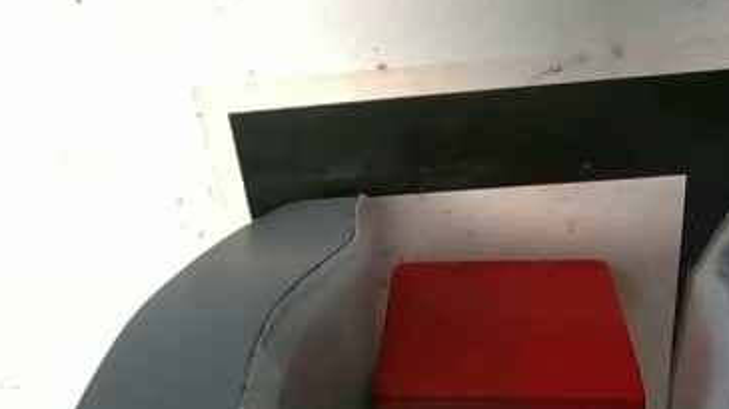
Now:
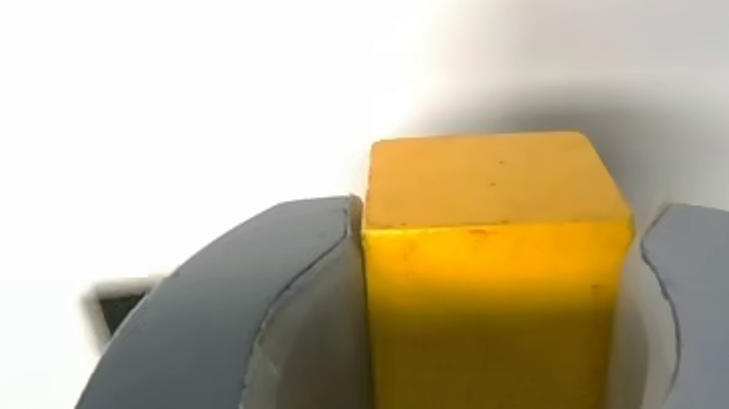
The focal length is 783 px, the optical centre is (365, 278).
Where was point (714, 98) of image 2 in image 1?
out of view
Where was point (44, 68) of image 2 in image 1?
out of view
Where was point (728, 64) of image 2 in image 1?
out of view
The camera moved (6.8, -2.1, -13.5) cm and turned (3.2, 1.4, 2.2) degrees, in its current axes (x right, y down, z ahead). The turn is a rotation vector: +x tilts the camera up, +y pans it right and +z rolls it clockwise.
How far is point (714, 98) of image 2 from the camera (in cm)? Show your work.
In image 1: out of view, so can't triangulate
Depth: about 23.1 cm
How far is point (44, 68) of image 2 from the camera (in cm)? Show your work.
In image 1: out of view, so can't triangulate
Depth: about 24.1 cm
